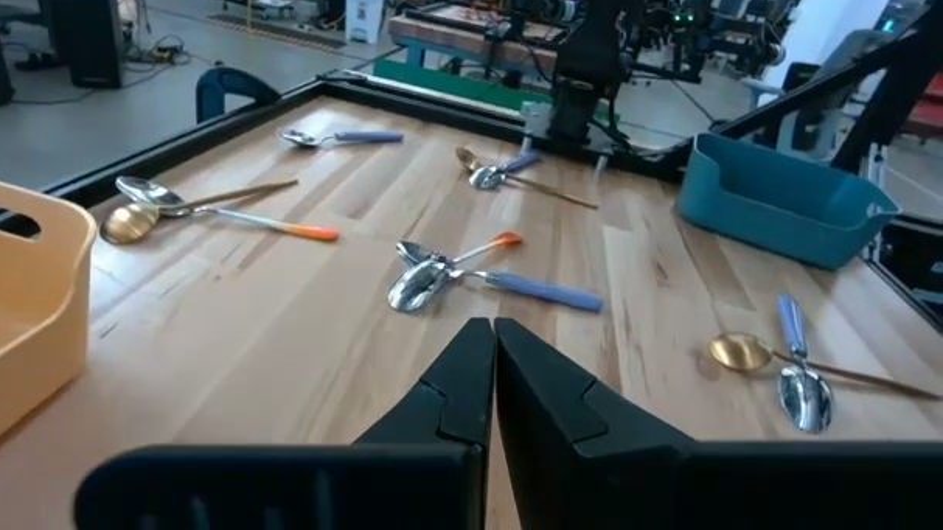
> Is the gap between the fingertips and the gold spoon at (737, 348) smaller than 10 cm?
nope
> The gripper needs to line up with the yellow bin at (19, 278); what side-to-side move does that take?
24.5 cm left
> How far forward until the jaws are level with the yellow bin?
around 15.3 cm
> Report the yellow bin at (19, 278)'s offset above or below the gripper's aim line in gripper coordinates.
5.0 cm down
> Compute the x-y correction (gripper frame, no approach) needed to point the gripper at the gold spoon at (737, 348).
20.3 cm right and 13.7 cm down
